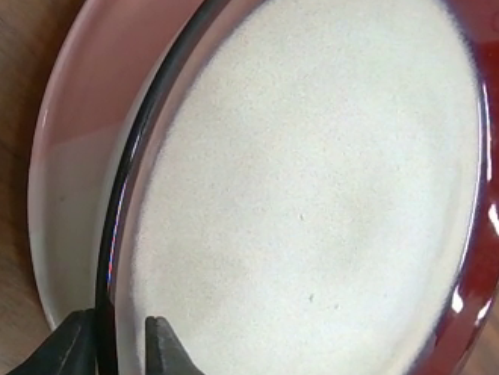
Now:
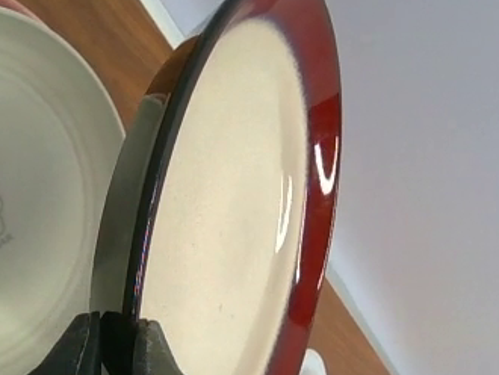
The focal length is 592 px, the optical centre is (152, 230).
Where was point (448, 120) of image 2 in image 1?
out of view
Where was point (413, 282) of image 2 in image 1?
out of view
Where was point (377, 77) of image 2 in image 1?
out of view
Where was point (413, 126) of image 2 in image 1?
out of view
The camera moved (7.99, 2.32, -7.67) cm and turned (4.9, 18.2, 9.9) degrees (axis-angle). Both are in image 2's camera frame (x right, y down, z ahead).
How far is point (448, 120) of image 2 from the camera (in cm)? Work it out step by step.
Match in image 1: out of view, so can't triangulate
Estimated depth: about 45.0 cm
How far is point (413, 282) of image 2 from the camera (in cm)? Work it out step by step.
Match in image 1: out of view, so can't triangulate
Estimated depth: about 69.2 cm
